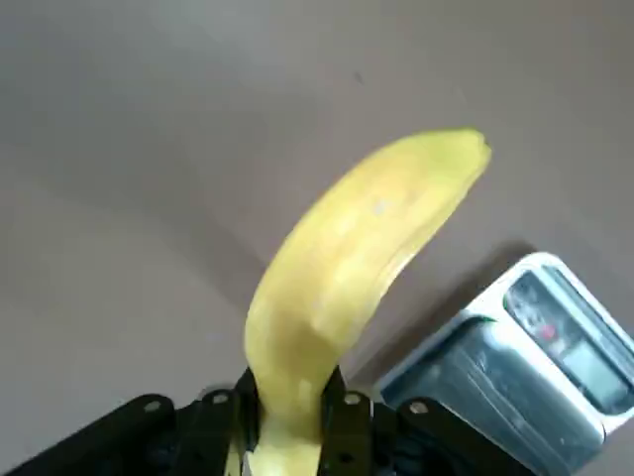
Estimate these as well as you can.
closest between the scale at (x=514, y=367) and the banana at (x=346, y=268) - The banana.
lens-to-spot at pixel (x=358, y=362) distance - 30 cm.
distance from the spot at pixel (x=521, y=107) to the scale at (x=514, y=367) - 18 cm.
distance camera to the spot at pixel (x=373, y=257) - 13 cm.
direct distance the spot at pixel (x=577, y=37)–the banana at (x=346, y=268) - 25 cm.
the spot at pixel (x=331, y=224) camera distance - 13 cm.
